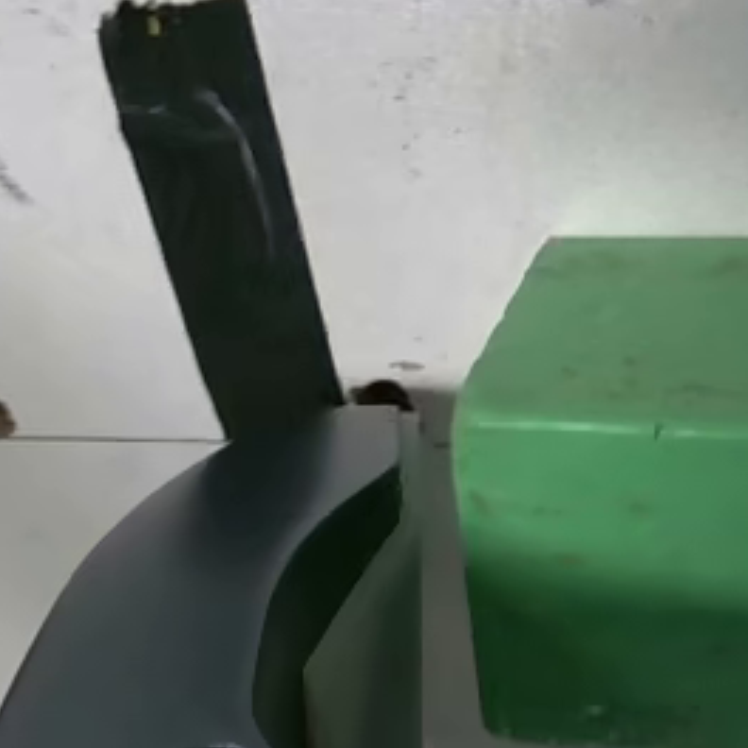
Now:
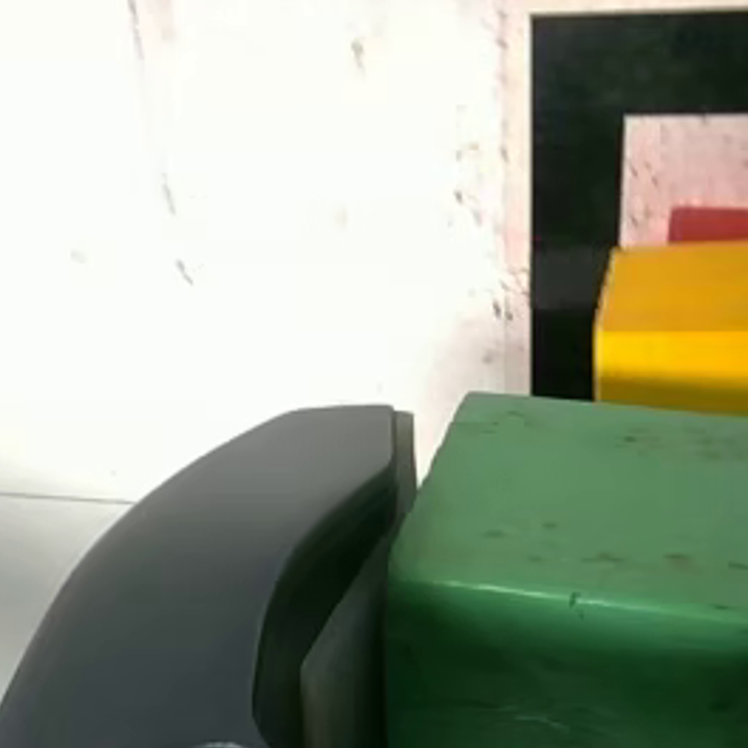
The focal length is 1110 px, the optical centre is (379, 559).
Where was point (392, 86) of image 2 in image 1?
out of view
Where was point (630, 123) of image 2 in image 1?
out of view
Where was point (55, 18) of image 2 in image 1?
out of view
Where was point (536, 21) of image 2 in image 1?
out of view
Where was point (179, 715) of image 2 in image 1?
on the gripper
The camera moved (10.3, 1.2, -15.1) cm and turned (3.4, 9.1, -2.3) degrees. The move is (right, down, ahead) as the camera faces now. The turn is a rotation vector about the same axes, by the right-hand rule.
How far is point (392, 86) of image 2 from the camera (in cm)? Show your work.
In image 1: out of view, so can't triangulate
Depth: about 21.3 cm
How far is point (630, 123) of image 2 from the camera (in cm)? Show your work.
In image 1: out of view, so can't triangulate
Depth: about 20.7 cm
